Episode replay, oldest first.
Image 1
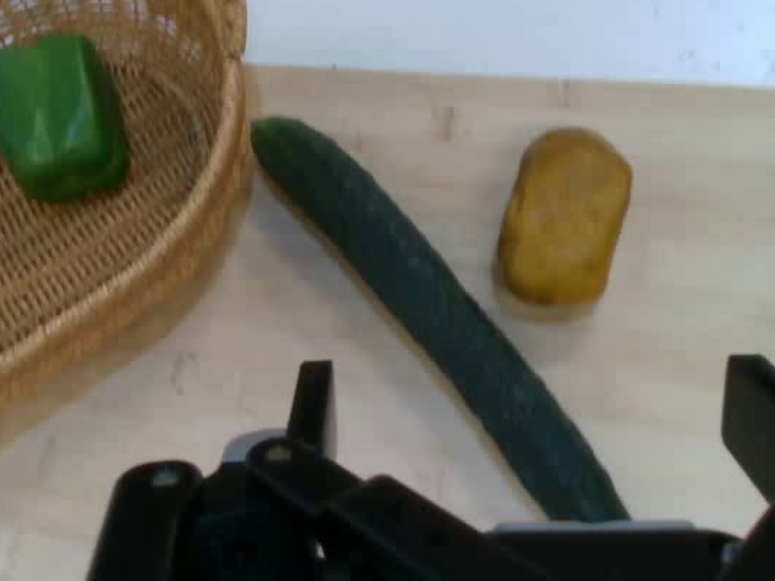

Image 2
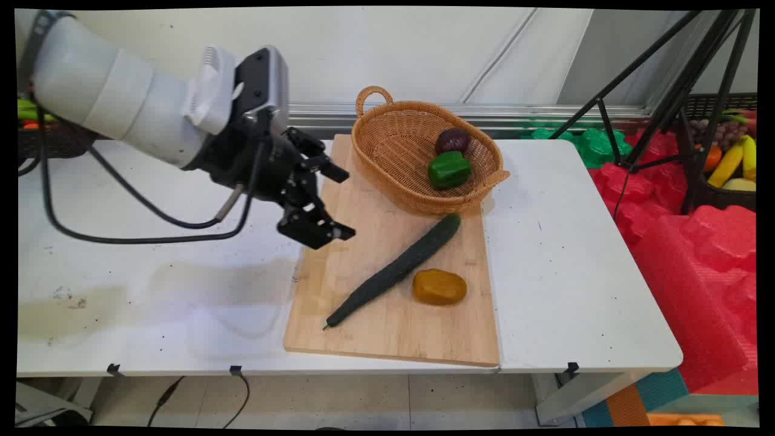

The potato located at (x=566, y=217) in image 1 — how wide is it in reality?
5.3cm
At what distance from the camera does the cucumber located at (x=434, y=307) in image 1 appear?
42.0cm
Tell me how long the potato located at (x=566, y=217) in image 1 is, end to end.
9.2cm
